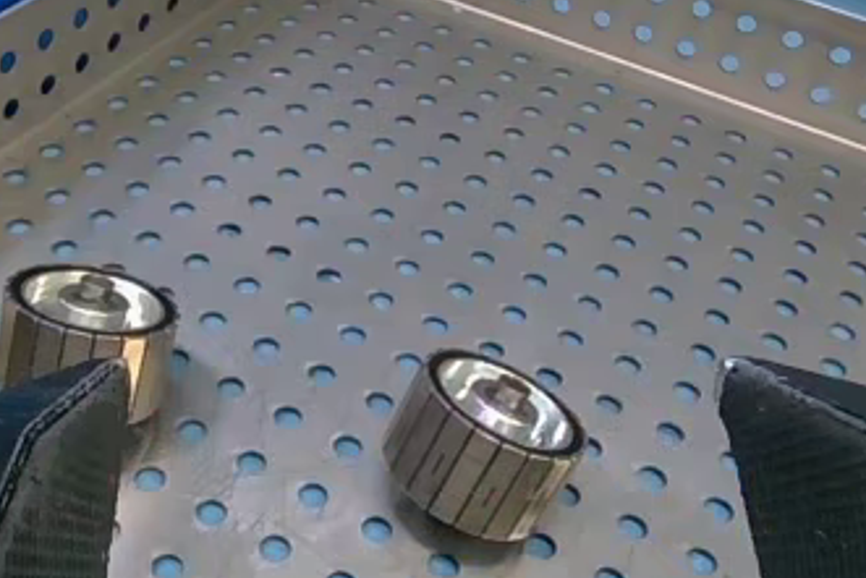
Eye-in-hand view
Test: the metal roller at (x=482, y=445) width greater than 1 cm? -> yes
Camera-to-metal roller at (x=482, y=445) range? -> ~19.1 cm
